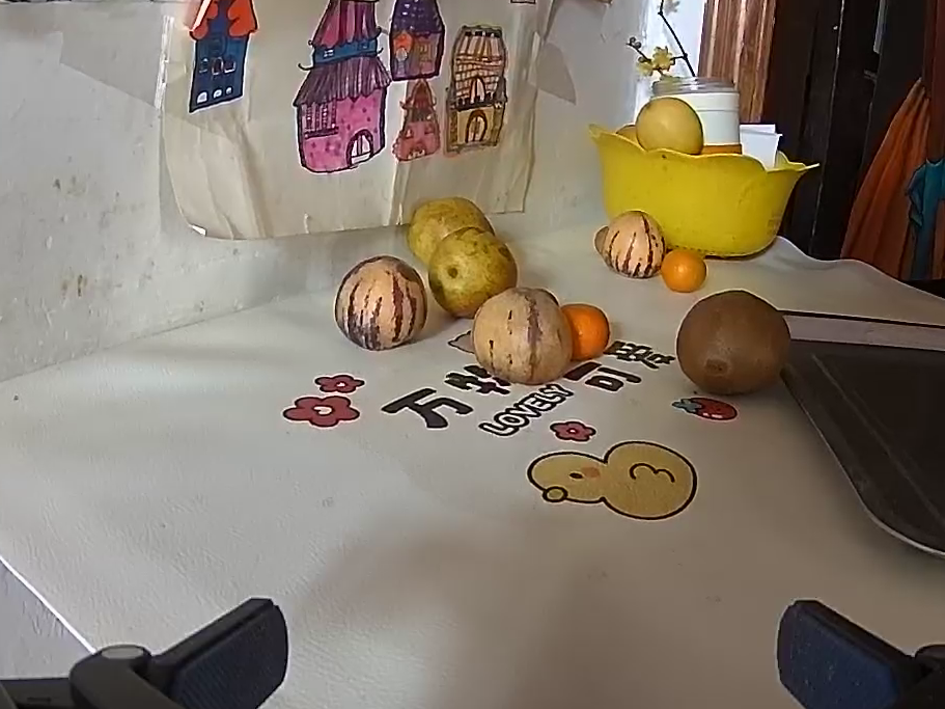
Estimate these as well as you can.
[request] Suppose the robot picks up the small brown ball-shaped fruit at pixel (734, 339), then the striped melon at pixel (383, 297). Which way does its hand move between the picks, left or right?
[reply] left
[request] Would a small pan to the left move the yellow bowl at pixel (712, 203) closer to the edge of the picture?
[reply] yes
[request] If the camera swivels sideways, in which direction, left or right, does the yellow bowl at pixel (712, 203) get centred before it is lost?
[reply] right
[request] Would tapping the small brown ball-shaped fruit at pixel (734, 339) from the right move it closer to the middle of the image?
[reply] yes
